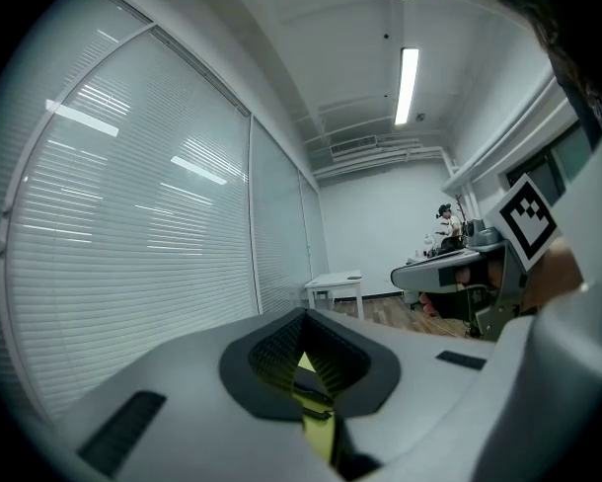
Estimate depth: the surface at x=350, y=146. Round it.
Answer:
2.3m
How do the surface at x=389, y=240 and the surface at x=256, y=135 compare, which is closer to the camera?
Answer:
The surface at x=256, y=135
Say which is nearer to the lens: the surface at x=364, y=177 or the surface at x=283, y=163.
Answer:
The surface at x=283, y=163
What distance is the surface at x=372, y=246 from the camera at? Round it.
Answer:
2.7m
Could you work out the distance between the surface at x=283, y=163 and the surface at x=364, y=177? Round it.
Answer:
2.0m
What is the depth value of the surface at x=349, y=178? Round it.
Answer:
2.9m
